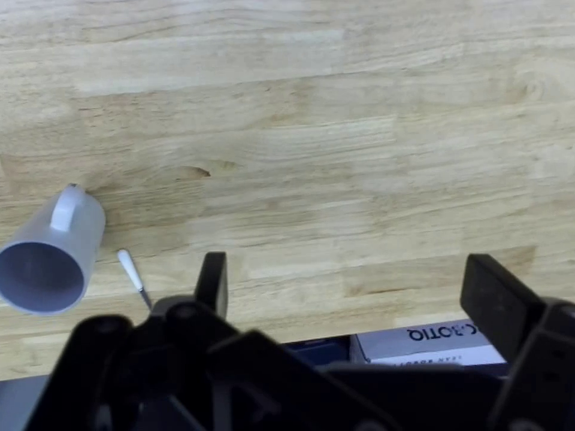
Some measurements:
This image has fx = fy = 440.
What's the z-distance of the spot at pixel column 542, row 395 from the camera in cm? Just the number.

8.0

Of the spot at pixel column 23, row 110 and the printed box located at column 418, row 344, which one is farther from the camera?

printed box located at column 418, row 344

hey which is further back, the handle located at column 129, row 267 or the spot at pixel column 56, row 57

handle located at column 129, row 267

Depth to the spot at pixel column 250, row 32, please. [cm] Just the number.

44.3

